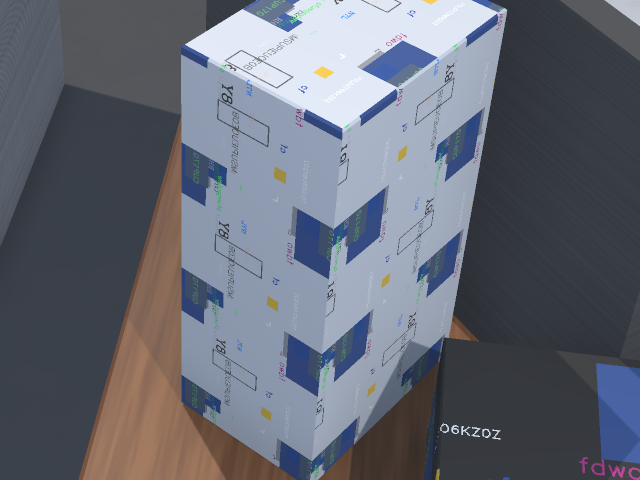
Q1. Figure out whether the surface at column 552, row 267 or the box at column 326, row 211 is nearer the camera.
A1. the box at column 326, row 211

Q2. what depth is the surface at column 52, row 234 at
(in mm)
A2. about 1751 mm

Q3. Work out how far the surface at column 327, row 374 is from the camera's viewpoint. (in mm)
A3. about 497 mm

